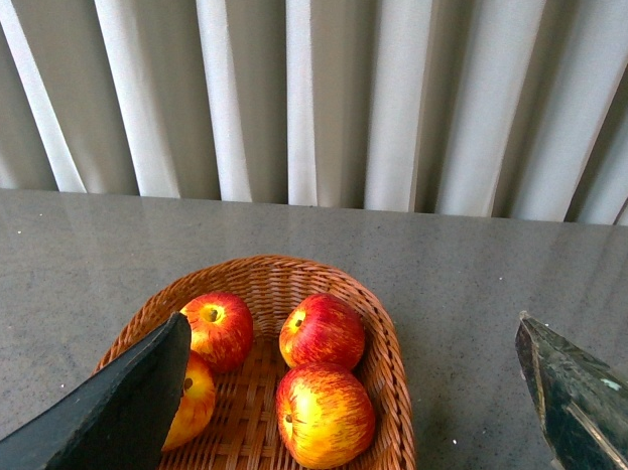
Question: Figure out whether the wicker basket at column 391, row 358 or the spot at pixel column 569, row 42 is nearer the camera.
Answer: the wicker basket at column 391, row 358

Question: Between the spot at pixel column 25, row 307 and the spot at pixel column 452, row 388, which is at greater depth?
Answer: the spot at pixel column 25, row 307

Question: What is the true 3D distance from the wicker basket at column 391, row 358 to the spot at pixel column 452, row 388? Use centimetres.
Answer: approx. 11 centimetres

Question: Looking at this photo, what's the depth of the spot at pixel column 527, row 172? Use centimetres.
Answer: approx. 67 centimetres

